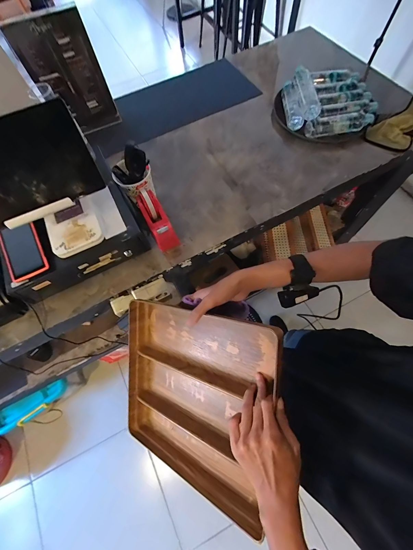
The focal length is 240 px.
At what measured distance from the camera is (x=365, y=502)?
25.8cm

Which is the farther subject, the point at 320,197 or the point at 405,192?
the point at 405,192

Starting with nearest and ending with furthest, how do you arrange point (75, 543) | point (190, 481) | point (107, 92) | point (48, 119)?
point (48, 119) → point (190, 481) → point (107, 92) → point (75, 543)

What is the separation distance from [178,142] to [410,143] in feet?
2.492

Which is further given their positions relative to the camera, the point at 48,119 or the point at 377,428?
the point at 48,119

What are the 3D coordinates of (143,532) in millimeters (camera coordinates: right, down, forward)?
(-342, 1402, 1288)

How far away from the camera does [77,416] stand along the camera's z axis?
1419 mm

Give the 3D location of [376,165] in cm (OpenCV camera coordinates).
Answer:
(57.3, -37.1, 79.7)

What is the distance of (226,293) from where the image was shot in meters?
0.414

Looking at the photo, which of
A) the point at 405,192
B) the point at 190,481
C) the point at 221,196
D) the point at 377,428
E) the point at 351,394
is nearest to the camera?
the point at 377,428

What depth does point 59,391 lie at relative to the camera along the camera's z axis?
3.804 feet

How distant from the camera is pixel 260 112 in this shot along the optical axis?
0.852 metres

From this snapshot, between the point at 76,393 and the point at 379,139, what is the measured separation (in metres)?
1.899

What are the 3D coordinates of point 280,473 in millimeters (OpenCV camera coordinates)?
(93, 250, 296)

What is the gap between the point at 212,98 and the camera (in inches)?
44.26

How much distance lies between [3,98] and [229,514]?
120.1 centimetres

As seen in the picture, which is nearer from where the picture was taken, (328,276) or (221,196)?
(328,276)

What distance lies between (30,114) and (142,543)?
1897mm

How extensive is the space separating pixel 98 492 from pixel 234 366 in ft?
5.209

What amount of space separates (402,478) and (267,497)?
156 millimetres

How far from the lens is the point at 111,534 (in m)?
1.289

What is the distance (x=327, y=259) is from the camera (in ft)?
1.272

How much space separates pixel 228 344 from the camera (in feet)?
1.407
